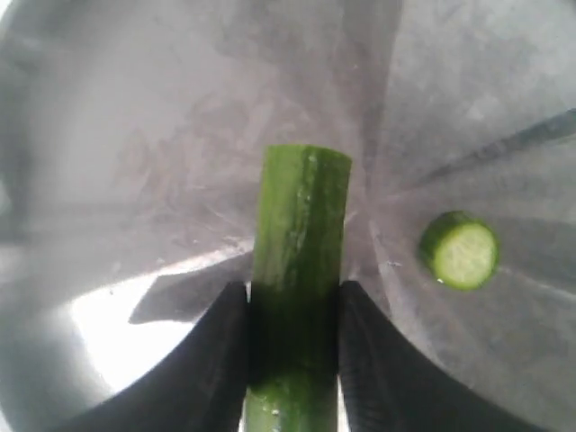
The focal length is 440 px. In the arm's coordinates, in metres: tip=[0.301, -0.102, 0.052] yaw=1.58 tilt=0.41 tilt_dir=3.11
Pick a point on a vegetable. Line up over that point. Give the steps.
Vegetable: pixel (299, 253)
Spot straight below the gripper: (292, 314)
Gap right in the image ≈ 0.001 m
Gap up in the image ≈ 0.018 m
Image right, in the arm's axes = (cos(yaw), sin(yaw)) = (cos(1.58), sin(1.58)) = (-0.009, 1.000)
Image up, in the arm's axes = (-sin(yaw), cos(yaw)) = (-1.000, -0.009)
Move = gap right × image right + gap up × image up = 0.001 × (-0.009, 1.000) + 0.018 × (-1.000, -0.009) = (-0.018, 0.001) m
Target = tip + move = (0.301, -0.102) + (-0.018, 0.001) = (0.283, -0.101) m
Length of the move = √((-0.018)² + 0.001²) = 0.018 m
Lined up before the move (within 0.02 m)? 0.018 < 0.02, so yes
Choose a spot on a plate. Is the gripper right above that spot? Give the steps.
Plate: pixel (136, 135)
Spot straight below the gripper: (292, 314)
Gap right in the image ≈ -0.053 m
Gap up in the image ≈ 0.055 m
Image right, in the arm's axes = (cos(yaw), sin(yaw)) = (cos(1.58), sin(1.58)) = (-0.009, 1.000)
Image up, in the arm's axes = (-sin(yaw), cos(yaw)) = (-1.000, -0.009)
Move = gap right × image right + gap up × image up = -0.053 × (-0.009, 1.000) + 0.055 × (-1.000, -0.009) = (-0.055, -0.053) m
Target = tip + move = (0.301, -0.102) + (-0.055, -0.053) = (0.246, -0.155) m
Length of the move = √((-0.055)² + (-0.053)²) = 0.076 m
Lined up (within 0.02 m)? 0.076 ≥ 0.02, so no
